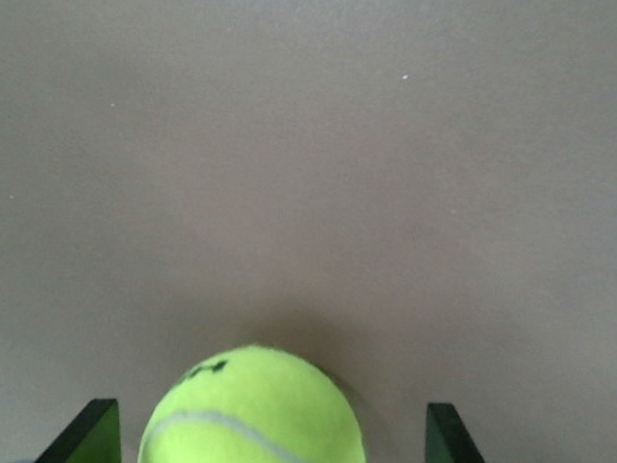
The distance from the camera to the spot at pixel column 39, row 167 comes out to 19 centimeters.
The distance separating the spot at pixel column 406, row 9 and the spot at pixel column 103, row 243 is roughly 13 centimeters.
Relative to the camera, the spot at pixel column 560, row 164 sits at a depth of 17 centimeters.
The estimated depth of the spot at pixel column 103, row 243 from the camera is 19 centimeters.
